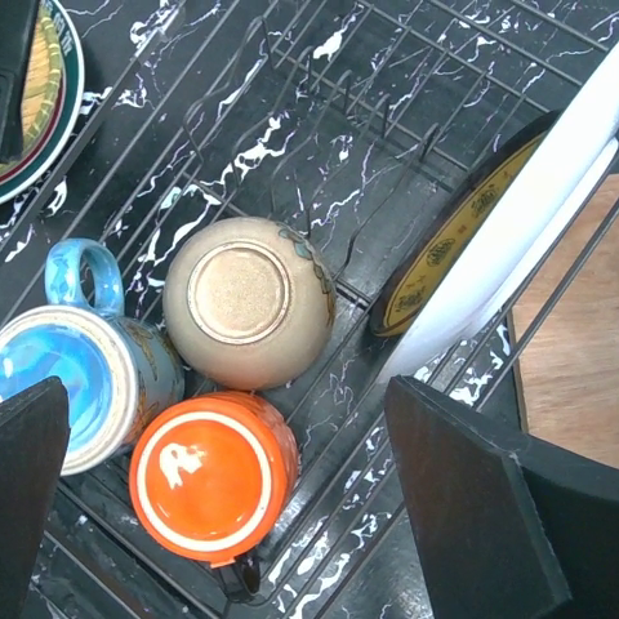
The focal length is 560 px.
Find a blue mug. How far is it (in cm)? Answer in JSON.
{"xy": [72, 341], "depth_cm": 27.1}
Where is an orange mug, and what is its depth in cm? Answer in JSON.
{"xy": [213, 473], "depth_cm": 28.4}
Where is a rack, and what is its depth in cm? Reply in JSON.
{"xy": [357, 106], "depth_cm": 40.5}
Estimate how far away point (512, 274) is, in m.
0.225
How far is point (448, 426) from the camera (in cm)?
10.7
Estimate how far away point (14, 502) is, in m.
0.112
